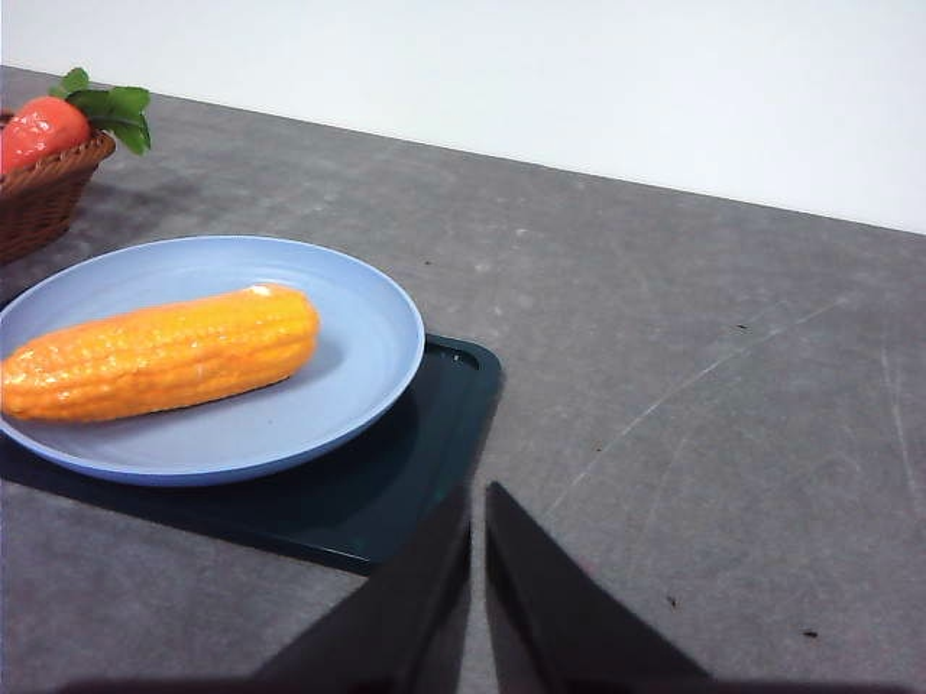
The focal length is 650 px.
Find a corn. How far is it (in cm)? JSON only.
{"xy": [200, 350], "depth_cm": 28.3}
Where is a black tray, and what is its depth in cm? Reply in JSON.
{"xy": [342, 509], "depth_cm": 26.6}
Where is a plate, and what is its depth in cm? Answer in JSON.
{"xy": [268, 430], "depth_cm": 29.9}
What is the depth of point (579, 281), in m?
0.48
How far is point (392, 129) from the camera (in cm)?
72.1
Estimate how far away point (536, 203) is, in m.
0.61
